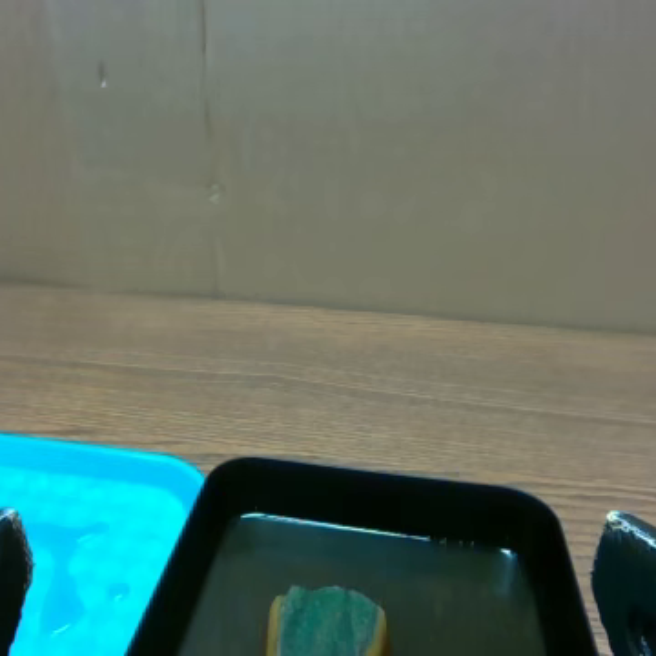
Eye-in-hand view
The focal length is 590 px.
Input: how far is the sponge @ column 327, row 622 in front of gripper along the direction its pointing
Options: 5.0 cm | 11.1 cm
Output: 11.1 cm
